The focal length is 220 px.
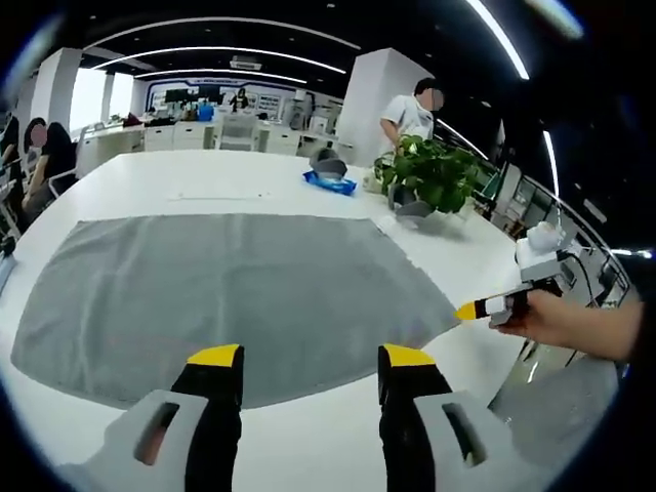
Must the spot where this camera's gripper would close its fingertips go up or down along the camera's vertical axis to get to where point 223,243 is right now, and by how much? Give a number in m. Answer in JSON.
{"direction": "up", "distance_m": 0.060}

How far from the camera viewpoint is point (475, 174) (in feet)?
1.944

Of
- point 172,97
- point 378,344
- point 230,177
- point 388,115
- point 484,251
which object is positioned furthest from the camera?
point 172,97

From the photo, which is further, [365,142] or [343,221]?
[365,142]

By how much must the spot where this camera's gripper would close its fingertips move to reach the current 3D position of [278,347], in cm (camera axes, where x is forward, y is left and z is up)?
(7.7, 4.0, -4.9)

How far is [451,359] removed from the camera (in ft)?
0.751

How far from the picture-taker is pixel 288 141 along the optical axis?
2512mm

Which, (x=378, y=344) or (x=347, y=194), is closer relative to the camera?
(x=378, y=344)

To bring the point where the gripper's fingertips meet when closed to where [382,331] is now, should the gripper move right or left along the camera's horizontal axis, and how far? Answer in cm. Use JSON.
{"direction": "right", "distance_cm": 8.1}

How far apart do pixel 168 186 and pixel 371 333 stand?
569mm

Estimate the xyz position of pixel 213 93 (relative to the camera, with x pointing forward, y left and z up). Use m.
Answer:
(4.233, 2.873, 4.206)

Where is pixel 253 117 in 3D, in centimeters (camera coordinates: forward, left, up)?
(226.2, 82.6, 164.4)

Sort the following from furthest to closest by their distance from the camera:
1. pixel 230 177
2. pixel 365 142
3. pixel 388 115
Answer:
pixel 365 142
pixel 388 115
pixel 230 177

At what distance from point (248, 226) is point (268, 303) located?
0.186 m

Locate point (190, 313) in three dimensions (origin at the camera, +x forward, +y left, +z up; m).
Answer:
(0.202, 0.143, -0.070)

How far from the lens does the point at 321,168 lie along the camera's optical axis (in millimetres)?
651

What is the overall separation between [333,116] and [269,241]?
6.383 m

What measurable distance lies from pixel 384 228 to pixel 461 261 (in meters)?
0.240

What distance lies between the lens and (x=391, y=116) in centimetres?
124.2

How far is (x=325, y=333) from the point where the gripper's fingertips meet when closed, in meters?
0.117

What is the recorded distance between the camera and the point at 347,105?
10.698 ft

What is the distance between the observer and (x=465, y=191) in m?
0.584

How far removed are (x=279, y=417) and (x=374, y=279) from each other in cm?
25.1

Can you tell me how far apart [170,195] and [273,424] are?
1.636 feet

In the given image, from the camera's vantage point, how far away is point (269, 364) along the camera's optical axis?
0.183 m

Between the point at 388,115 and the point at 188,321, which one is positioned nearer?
the point at 188,321

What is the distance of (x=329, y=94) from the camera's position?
16.907 ft
